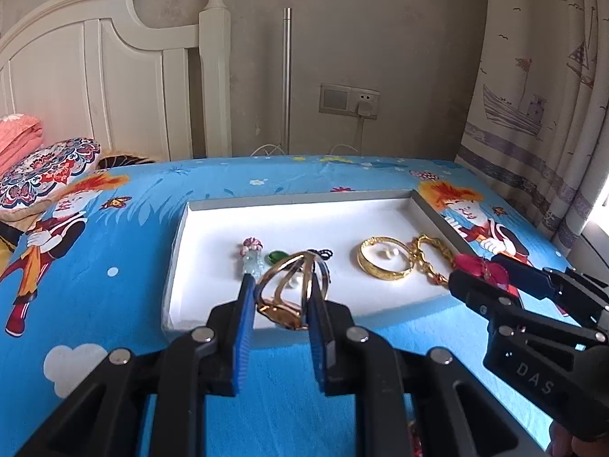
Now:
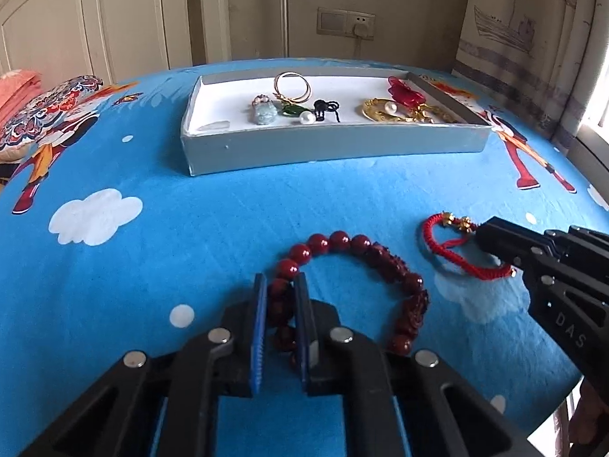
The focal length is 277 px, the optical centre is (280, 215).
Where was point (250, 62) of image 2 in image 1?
[245, 161]
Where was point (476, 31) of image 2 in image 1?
[484, 114]
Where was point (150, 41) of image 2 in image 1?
[149, 108]
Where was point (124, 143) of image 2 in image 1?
[110, 279]
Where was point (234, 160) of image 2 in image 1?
hidden
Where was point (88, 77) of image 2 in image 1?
[85, 141]
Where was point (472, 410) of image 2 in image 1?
on the gripper
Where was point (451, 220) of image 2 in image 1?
hidden
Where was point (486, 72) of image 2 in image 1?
[491, 160]
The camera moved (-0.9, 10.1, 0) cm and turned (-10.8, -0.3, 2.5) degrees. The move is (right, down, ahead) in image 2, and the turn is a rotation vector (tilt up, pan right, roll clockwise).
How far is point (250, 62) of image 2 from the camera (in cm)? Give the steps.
In image 1: (245, 161)
Lens distortion: too large to triangulate
Depth by eye ~ 44.8 cm
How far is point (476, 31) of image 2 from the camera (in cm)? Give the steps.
In image 1: (484, 114)
Lens distortion: too large to triangulate
Depth by eye ~ 42.3 cm
